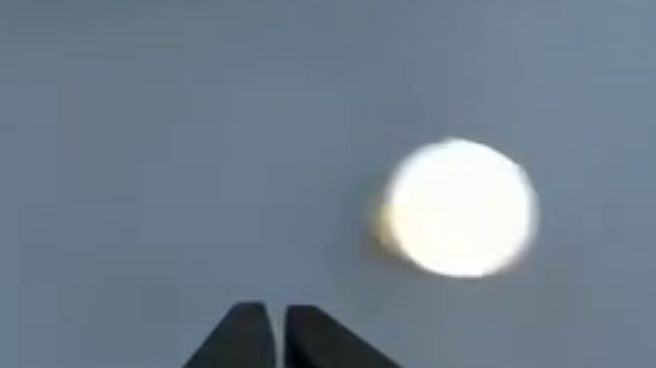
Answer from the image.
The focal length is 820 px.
<question>Relative to the camera, is the point at (x=387, y=41) nearer than the white cap at (x=457, y=207)? Return a boolean.</question>
<answer>False</answer>
<question>What's the camera's distance to the point at (x=377, y=202)? No need to be exact. Reply in plain English.</question>
<answer>I'd estimate 22cm.</answer>
<question>Are the camera and the point at (x=571, y=195) separated by more than 30cm? Return a boolean.</question>
<answer>False</answer>
<question>What distance separates the point at (x=331, y=44) from the camera? No need to be exact. Reply in plain English.</question>
<answer>It's roughly 22cm from the lens.</answer>
<question>Check whether the distance from the camera to the point at (x=457, y=39) exceeds 10cm. Return a boolean.</question>
<answer>True</answer>
<question>Give me the direct distance from the point at (x=16, y=283) to the white cap at (x=457, y=207). No need to be exact. Reply in plain English.</question>
<answer>The distance is about 12cm.</answer>
<question>Tell me the distance from the viewpoint to the point at (x=16, y=283). No need to be exact. Reply in plain English.</question>
<answer>Its depth is about 21cm.</answer>
<question>Say the depth of the point at (x=107, y=49). No need to be exact. Reply in plain English.</question>
<answer>Around 22cm.</answer>
